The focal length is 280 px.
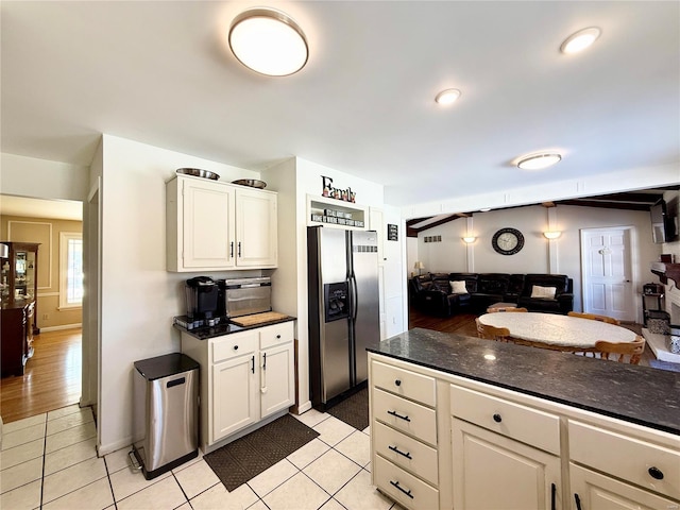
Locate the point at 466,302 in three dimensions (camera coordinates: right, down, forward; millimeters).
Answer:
(3519, 1310, 7664)

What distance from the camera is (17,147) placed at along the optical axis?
2342 mm

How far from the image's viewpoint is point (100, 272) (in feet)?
7.29

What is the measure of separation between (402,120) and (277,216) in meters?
1.56

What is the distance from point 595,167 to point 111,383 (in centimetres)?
535

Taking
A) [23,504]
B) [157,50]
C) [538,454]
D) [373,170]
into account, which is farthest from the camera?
[373,170]

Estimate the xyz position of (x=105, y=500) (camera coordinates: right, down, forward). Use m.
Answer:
(-1.46, 1.53, 1.72)

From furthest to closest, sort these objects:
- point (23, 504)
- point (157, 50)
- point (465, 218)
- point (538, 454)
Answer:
point (465, 218)
point (23, 504)
point (157, 50)
point (538, 454)

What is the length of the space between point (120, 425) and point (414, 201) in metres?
4.81

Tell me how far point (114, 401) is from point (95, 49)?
7.98 ft

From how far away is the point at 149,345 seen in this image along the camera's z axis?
241 cm

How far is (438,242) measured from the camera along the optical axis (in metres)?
9.49

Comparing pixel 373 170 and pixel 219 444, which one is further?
pixel 373 170

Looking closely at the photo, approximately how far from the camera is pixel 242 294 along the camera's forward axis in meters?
2.79

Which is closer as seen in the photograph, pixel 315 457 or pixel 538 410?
pixel 538 410

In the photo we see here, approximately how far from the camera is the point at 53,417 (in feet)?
8.77

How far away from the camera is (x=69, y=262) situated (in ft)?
19.7

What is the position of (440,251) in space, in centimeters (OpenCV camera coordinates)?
(343, -13, 944)

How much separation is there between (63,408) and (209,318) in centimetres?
199

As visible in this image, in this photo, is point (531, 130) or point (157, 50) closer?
point (157, 50)

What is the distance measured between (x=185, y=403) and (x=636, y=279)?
28.2 ft

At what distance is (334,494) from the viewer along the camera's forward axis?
68.8 inches

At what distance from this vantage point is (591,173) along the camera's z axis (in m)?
3.49
